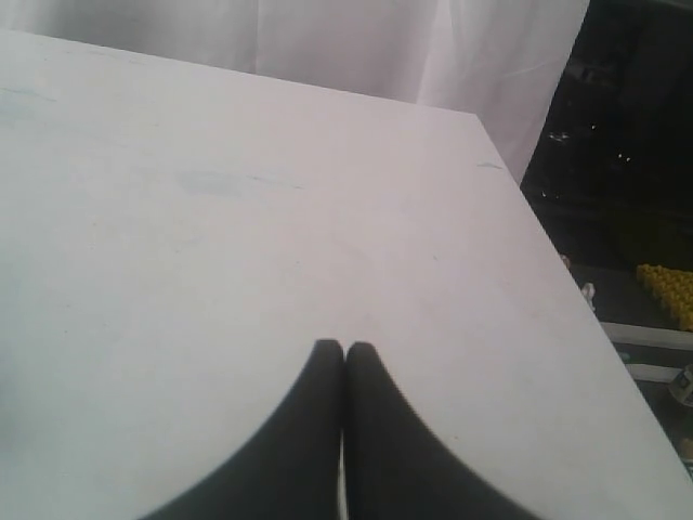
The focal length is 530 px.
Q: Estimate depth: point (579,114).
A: Point (579,114) sits about 2.121m away.
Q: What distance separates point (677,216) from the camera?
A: It's 2.055m away.
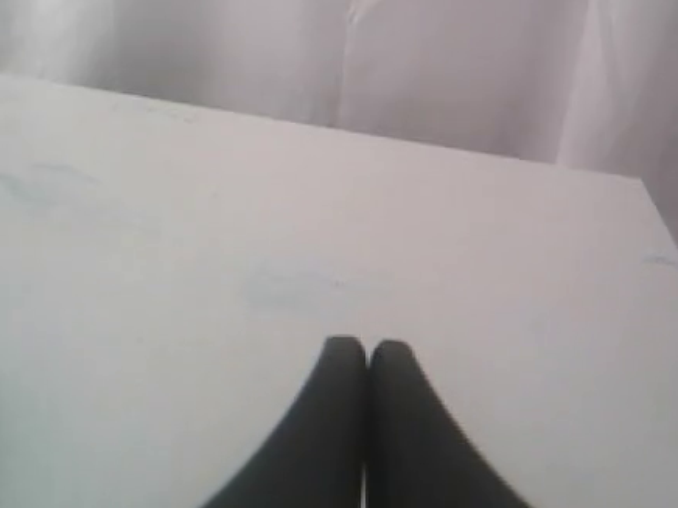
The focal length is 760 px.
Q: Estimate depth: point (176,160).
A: Point (176,160) sits about 0.675m away.
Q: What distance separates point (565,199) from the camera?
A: It's 0.698m away.
